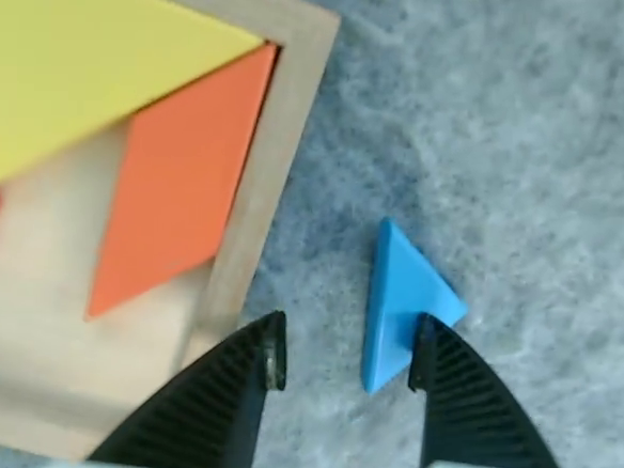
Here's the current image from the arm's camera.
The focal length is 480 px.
### Which is farther away in this picture, the spot at pixel (220, 453) or the spot at pixel (123, 221)?
The spot at pixel (123, 221) is further.

### Which is farther away in this picture, the blue triangle at (403, 295) or the spot at pixel (545, 452)?
The blue triangle at (403, 295) is further.

### From the camera, how far is the spot at pixel (299, 317)?
The camera is 126 millimetres from the spot at pixel (299, 317).

### Any idea how far the blue triangle at (403, 295) is from the spot at pixel (220, 453)?
My estimate is 59 millimetres.

